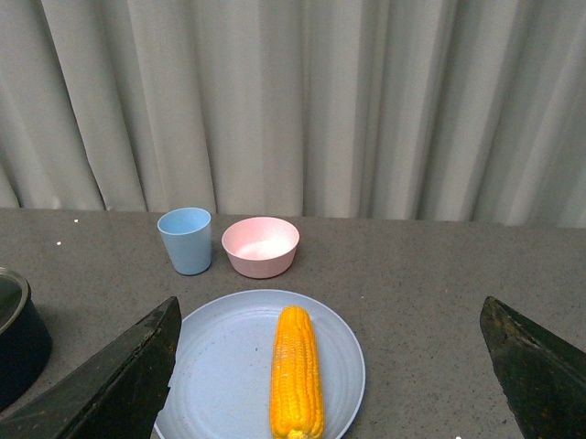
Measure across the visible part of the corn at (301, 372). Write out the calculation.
Real span: about 4.7 cm
Opposite edges: (271, 372), (319, 372)
Span in the image = 319 - 271 = 48 px
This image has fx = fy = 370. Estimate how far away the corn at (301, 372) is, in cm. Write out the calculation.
Depth = focal length * real span / span in the image = 370 * 4.7 / 48 = 36.2 cm
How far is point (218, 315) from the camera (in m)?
0.46
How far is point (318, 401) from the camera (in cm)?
33.3
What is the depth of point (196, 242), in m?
0.52
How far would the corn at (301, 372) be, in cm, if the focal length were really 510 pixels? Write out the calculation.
Depth = focal length * real span / span in the image = 510 * 4.7 / 48 = 49.9 cm
